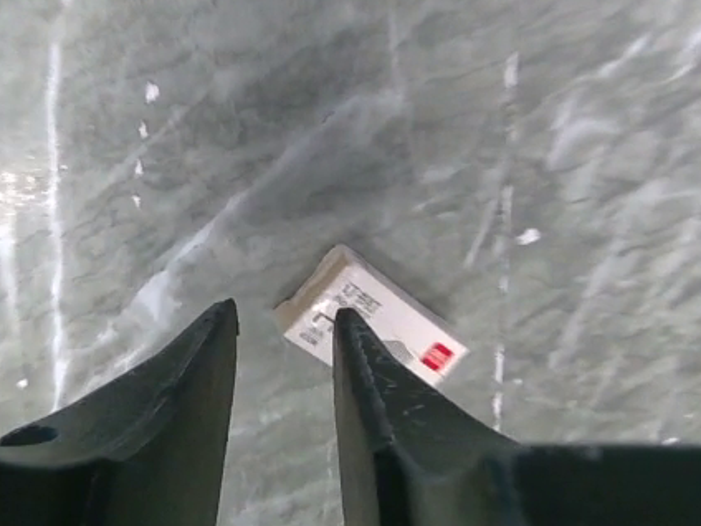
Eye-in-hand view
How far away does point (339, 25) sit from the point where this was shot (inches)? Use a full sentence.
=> The range from the camera to point (339, 25) is 6.5in.
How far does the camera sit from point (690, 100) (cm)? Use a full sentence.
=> Looking through the camera, point (690, 100) is about 21.2cm away.
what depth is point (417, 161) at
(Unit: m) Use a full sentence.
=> In this image, the depth of point (417, 161) is roughly 0.192m.
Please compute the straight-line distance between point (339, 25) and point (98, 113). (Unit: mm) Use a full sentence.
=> The distance separating point (339, 25) and point (98, 113) is roughly 66mm.
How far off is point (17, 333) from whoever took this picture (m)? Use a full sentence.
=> The z-distance from the camera to point (17, 333) is 0.179m.
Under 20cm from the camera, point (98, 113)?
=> Yes
